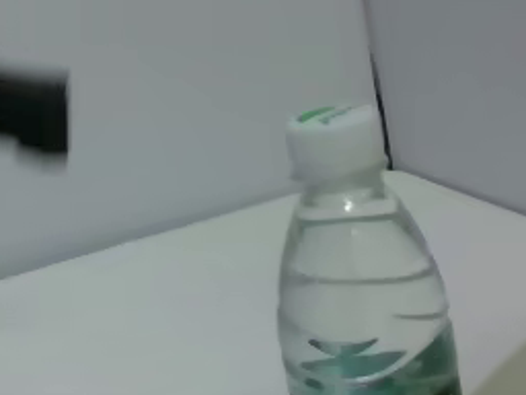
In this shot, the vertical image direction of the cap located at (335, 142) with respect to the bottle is up.
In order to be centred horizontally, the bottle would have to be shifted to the left.
